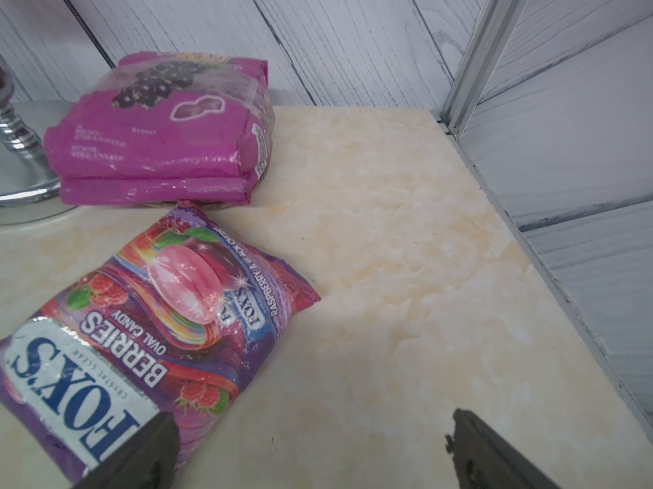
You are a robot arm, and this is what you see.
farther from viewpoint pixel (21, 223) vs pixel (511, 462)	pixel (21, 223)
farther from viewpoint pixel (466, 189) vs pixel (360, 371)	pixel (466, 189)
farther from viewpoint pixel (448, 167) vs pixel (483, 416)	pixel (448, 167)
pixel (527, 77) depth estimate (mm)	317
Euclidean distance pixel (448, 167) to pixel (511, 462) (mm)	287
